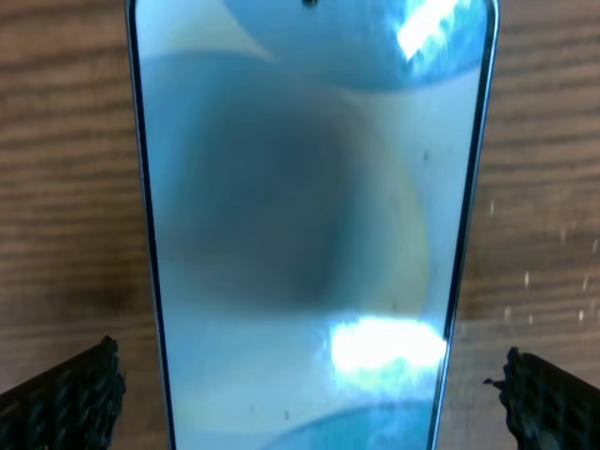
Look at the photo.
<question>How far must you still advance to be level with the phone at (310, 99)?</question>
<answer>21 millimeters in the pointing direction.</answer>
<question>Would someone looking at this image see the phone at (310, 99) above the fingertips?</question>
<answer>Yes.</answer>
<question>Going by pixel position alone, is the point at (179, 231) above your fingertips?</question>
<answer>Yes.</answer>
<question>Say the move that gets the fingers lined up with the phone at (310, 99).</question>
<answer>Adjust 0 millimeters left and 58 millimeters up.</answer>
